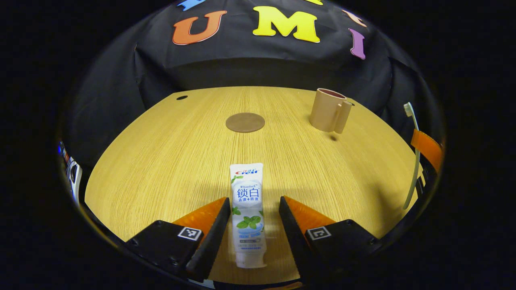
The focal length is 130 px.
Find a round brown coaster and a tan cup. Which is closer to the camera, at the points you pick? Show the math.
Round brown coaster: pixel (244, 122), depth ≈ 28.6 cm
Tan cup: pixel (332, 107), depth ≈ 21.8 cm
Depths: 21.8 < 28.6
Answer: tan cup
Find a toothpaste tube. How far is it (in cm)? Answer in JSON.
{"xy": [250, 244], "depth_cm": 10.0}
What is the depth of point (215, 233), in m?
0.079
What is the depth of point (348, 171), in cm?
18.2
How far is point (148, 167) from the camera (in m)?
0.171
